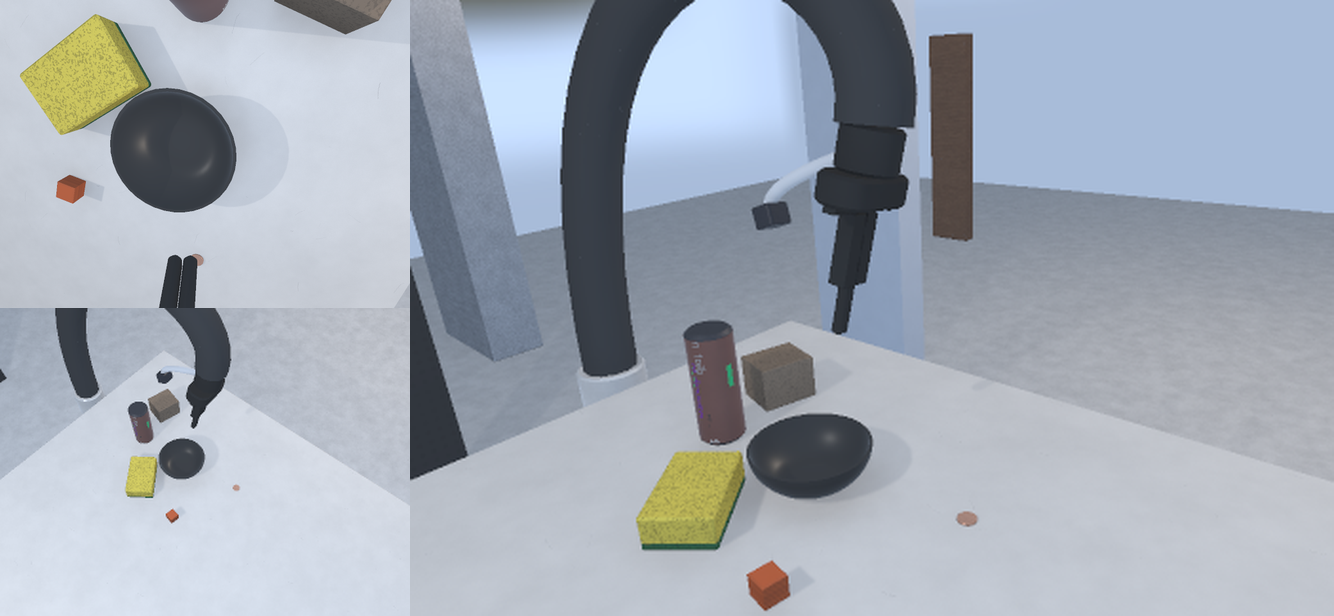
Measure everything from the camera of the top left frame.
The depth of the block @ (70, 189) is 27.5 centimetres.
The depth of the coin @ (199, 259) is 30.5 centimetres.
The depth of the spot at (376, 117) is 21.7 centimetres.
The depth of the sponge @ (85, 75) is 21.4 centimetres.
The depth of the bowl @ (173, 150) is 25.8 centimetres.
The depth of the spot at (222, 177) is 23.3 centimetres.
